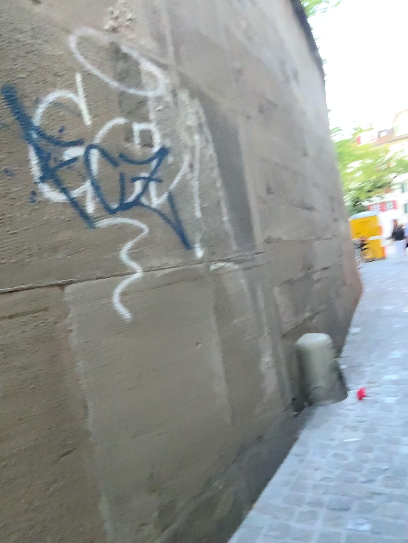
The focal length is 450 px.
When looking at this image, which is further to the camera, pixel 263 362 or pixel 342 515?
pixel 263 362

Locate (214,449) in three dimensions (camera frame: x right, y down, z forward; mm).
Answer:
(51, 806, 1981)

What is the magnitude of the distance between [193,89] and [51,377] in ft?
5.15

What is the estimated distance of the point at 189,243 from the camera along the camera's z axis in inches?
78.4

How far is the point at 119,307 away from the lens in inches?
60.9

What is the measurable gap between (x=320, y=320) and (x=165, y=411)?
90.2 inches

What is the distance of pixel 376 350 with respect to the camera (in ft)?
13.6

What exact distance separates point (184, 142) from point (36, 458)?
1.45 meters

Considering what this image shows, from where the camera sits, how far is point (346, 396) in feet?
10.5

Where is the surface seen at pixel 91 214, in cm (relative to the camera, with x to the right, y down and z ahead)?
(-37, -17, 149)

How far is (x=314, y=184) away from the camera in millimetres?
4148

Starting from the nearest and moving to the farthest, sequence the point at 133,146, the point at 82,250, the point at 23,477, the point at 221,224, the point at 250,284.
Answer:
the point at 23,477 → the point at 82,250 → the point at 133,146 → the point at 221,224 → the point at 250,284

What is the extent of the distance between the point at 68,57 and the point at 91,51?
19 cm

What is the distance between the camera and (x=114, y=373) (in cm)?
151

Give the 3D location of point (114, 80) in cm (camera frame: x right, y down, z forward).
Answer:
(-35, -73, 179)

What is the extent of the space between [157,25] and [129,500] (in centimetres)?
181

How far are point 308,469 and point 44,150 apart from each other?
6.43 ft

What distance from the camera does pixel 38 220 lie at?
1.30 m

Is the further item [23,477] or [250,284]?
[250,284]

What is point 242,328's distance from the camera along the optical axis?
7.54 feet

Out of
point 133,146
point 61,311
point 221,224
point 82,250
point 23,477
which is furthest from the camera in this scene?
point 221,224

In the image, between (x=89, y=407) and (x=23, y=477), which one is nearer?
(x=23, y=477)

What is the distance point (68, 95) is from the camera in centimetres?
149
